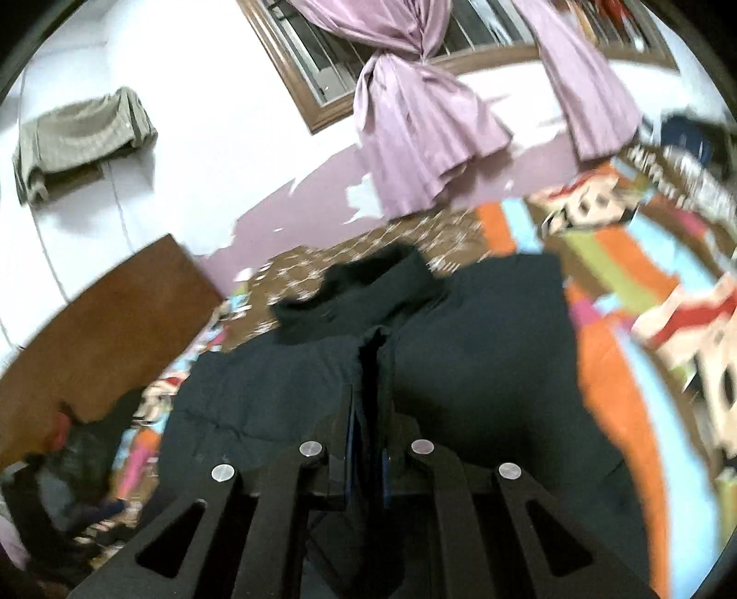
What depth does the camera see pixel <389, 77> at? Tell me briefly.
Along the camera's viewing axis, pixel <389, 77> is 63.9 cm out.

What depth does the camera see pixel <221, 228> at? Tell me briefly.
Along the camera's viewing axis, pixel <221, 228> is 114.4 cm out.

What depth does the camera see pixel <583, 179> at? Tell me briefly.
Along the camera's viewing axis, pixel <583, 179> is 57.8 cm out.

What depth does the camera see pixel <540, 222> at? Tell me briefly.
Along the camera's viewing axis, pixel <540, 222> is 57.5 cm out.

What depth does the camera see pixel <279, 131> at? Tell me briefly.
Along the camera's viewing axis, pixel <279, 131> is 85.4 cm out.

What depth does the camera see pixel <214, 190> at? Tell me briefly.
Along the camera's viewing axis, pixel <214, 190> is 103.4 cm out.

